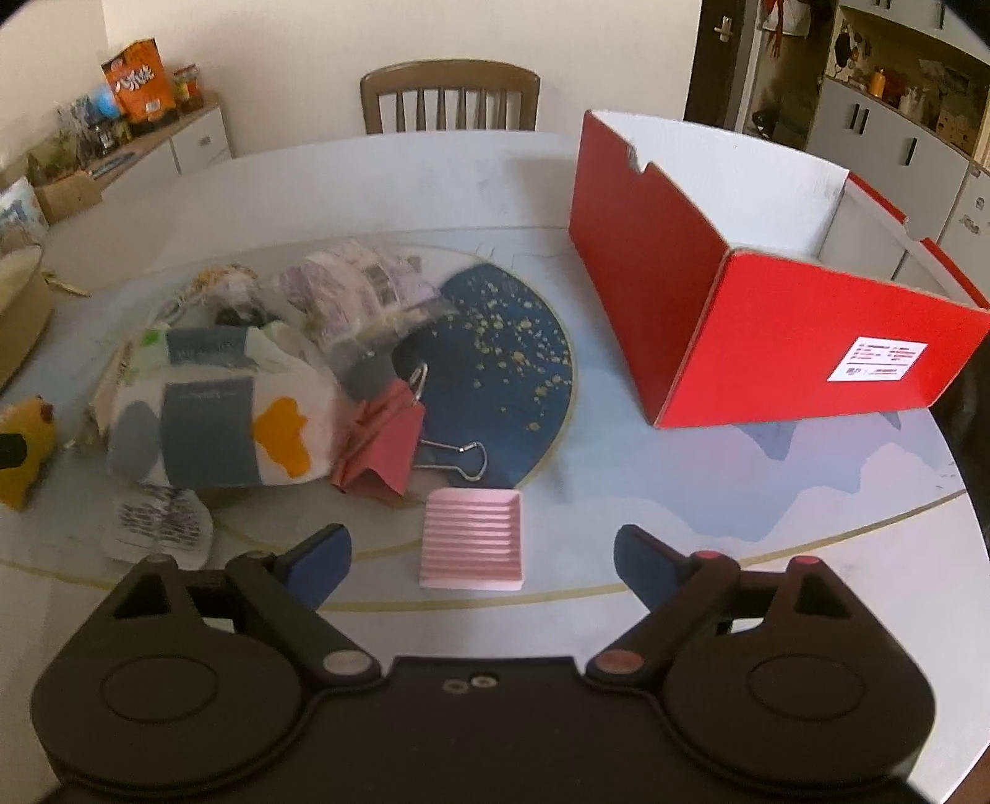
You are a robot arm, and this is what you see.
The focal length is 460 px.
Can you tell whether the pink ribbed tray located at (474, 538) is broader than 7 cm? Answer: No
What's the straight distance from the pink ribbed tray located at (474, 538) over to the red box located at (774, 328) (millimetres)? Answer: Approx. 157 mm
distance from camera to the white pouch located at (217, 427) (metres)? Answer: Approx. 0.165 m
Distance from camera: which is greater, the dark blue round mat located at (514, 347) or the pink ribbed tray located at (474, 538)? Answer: The dark blue round mat
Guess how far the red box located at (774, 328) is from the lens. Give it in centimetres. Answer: Approx. 16.7 cm
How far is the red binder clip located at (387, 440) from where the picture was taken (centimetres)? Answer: Approx. 19.4 cm
